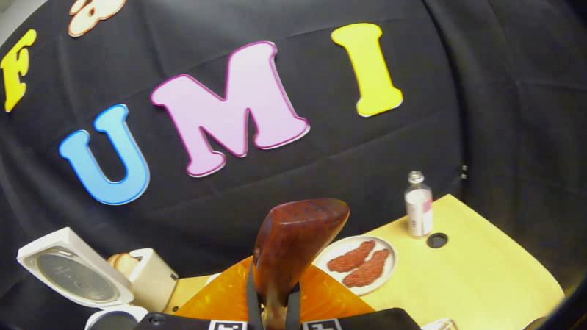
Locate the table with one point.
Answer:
(482,279)

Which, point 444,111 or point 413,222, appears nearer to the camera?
point 413,222

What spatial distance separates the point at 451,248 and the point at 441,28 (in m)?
0.798

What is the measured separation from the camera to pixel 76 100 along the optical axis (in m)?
0.473

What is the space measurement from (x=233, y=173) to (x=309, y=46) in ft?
1.506

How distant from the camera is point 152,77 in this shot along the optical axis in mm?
524

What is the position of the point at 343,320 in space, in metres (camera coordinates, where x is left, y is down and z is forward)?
(-0.020, 0.063, 0.066)

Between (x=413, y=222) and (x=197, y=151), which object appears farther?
(x=197, y=151)

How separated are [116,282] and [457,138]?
112.8 centimetres

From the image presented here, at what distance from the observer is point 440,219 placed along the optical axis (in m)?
0.528

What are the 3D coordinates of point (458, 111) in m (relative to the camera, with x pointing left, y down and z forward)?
(-0.639, -0.218, 0.724)

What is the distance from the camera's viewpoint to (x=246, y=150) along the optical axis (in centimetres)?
63.0

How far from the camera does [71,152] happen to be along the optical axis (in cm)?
51.2

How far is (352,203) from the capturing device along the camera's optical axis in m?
0.726

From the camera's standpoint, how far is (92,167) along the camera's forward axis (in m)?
0.543

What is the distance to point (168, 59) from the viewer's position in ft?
1.706

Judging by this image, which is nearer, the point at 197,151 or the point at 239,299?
the point at 239,299

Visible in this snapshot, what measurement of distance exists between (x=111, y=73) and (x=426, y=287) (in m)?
1.004
